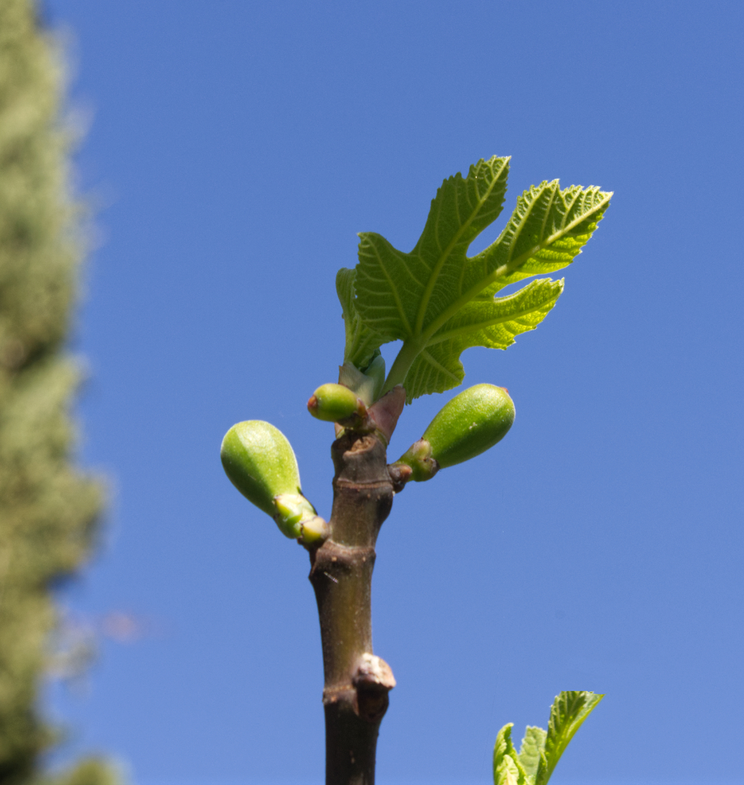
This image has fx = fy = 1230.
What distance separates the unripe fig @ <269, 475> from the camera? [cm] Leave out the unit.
23.4
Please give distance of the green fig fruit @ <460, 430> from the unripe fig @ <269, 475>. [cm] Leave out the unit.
3.8
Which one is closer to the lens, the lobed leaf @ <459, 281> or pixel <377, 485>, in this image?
pixel <377, 485>
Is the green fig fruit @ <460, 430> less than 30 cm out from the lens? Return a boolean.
True
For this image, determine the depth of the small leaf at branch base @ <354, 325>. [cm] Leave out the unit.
25.9
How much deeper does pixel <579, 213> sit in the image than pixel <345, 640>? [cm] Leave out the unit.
4.6
